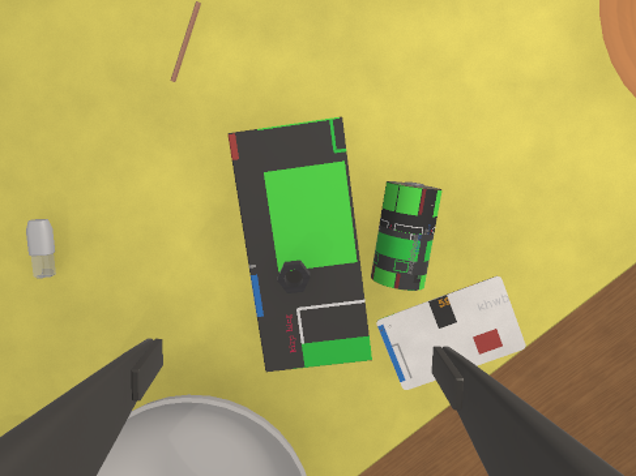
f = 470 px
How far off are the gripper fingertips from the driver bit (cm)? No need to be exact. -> 22
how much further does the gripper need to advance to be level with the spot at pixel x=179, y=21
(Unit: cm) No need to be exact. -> 17
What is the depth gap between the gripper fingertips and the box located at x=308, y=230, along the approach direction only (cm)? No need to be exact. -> 12
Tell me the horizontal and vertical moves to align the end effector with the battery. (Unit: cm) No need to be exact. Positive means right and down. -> (6, -1)
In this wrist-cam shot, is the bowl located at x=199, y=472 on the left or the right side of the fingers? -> left
